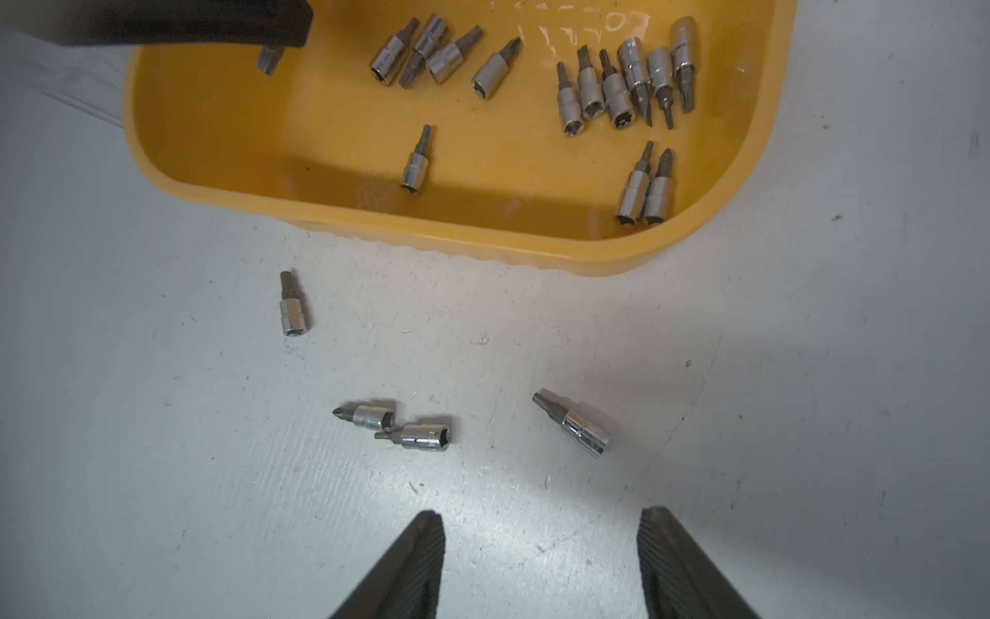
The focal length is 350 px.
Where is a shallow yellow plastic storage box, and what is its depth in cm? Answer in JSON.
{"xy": [294, 145], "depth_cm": 19.9}
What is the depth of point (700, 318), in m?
0.154
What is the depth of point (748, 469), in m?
0.143
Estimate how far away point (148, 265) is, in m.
0.211
